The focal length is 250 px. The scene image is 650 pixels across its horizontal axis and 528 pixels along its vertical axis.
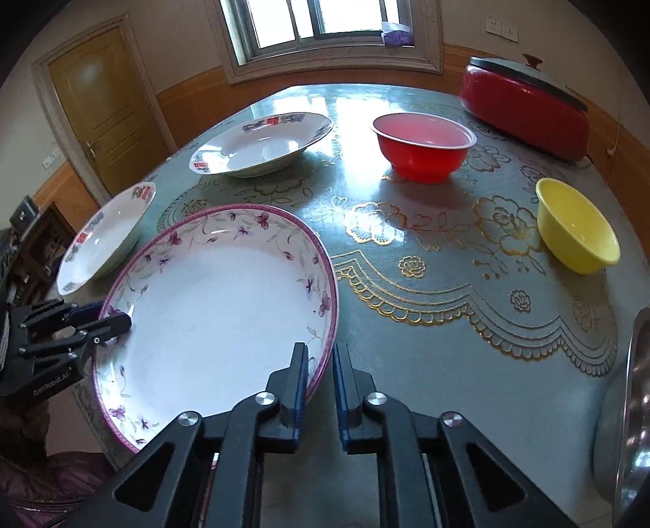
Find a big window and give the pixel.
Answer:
(325, 24)

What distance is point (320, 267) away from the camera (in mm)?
153

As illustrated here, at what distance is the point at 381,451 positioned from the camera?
62mm

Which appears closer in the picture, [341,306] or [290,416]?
[290,416]

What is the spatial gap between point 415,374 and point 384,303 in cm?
5.2

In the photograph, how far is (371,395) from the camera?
0.08 meters

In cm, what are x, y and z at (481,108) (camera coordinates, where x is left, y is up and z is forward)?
(-31.5, 34.3, 31.9)

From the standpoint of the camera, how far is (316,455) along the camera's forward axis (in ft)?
0.37

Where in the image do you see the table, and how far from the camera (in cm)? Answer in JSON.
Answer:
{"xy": [427, 252], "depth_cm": 18.1}

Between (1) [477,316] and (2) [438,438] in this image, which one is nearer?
(2) [438,438]

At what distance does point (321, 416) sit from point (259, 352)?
5.4cm

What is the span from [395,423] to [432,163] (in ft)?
0.72

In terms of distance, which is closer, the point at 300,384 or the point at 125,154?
the point at 300,384

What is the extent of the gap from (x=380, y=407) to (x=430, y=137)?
11.68 inches

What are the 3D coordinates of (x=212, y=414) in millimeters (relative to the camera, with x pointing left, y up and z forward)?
(65, -79, 126)

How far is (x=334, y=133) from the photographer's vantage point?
339 millimetres

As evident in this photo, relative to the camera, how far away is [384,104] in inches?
16.86

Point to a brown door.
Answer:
(101, 106)

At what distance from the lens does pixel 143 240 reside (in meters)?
0.26

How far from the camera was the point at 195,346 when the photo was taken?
155 mm
